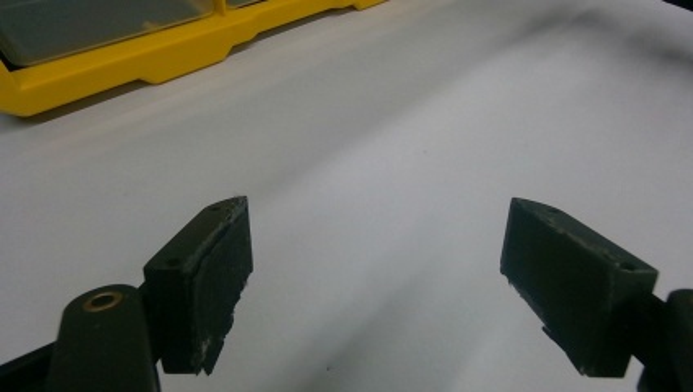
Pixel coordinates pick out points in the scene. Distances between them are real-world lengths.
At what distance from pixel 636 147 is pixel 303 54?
9.99 inches

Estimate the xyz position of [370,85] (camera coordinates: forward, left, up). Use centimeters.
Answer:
(25.7, -1.7, 8.0)

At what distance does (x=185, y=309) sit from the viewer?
6.6 centimetres

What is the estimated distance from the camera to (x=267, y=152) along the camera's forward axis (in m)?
0.207

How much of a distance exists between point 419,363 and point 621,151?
0.719 ft

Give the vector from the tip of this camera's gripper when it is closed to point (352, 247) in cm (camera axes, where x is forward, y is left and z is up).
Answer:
(6.3, 0.7, -1.8)

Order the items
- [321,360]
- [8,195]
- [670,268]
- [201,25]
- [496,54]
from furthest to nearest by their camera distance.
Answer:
[496,54] → [201,25] → [670,268] → [8,195] → [321,360]

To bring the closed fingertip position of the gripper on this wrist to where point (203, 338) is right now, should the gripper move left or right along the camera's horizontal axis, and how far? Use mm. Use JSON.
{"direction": "left", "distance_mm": 38}

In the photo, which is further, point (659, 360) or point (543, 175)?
point (543, 175)

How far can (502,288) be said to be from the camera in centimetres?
17.3

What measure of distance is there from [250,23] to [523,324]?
25.1cm

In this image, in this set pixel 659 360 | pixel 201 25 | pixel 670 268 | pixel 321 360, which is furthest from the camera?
pixel 201 25

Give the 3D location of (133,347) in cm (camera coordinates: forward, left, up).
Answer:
(5.4, 3.2, -2.3)

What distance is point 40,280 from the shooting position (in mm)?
148

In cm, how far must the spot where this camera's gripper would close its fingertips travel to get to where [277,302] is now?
7.0

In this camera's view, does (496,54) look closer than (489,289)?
No

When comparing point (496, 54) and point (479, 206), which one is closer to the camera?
point (479, 206)

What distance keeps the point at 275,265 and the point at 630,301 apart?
13.2 centimetres

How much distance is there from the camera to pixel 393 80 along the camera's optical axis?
0.867 ft

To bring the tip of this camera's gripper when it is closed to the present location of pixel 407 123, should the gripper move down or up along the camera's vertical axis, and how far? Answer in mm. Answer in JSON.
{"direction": "up", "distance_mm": 56}

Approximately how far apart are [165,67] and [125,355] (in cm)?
21.7

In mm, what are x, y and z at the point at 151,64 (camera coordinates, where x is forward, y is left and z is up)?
(216, 120, 81)

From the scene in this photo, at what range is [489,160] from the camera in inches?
8.89

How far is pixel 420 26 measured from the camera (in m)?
0.318

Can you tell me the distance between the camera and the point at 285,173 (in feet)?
0.651

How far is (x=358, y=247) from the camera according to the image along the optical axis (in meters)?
0.177

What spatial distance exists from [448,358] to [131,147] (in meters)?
0.194
